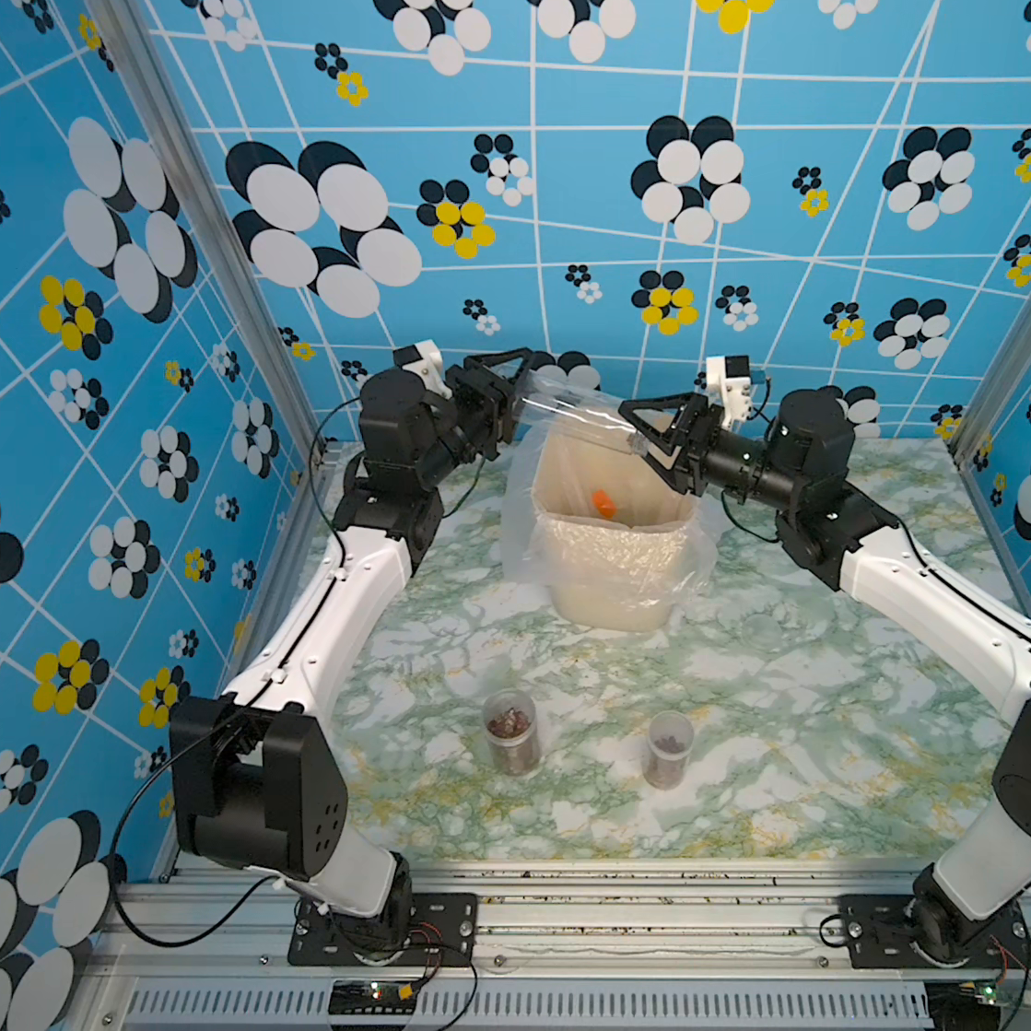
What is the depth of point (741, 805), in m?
0.841
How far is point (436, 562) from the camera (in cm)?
107.5
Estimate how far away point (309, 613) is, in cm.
50.5
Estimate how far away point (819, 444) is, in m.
0.582
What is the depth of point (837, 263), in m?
0.998
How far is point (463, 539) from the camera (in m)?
1.102
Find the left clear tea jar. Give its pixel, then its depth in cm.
(510, 714), 84.3 cm
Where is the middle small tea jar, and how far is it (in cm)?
(669, 749), 77.0 cm
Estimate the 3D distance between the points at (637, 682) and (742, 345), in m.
0.564
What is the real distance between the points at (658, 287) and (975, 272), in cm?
46.7
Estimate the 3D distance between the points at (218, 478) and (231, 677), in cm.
29.5
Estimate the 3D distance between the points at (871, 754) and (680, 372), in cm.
64.7
